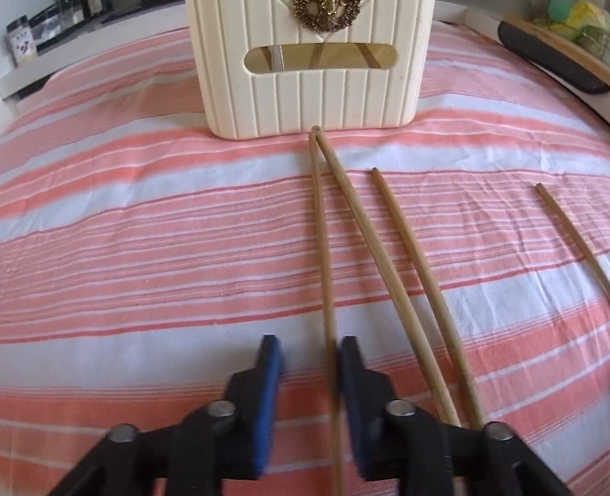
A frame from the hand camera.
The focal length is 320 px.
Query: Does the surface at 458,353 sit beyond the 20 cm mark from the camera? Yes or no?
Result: No.
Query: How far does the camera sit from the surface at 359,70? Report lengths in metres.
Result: About 0.187 m.
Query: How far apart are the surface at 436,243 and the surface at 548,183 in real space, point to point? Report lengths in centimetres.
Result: About 13.5 cm.
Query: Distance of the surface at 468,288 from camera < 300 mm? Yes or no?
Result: Yes.
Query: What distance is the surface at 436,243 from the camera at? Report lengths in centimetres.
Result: About 15.8 cm.
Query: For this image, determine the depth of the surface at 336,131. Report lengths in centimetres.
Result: About 22.0 cm.
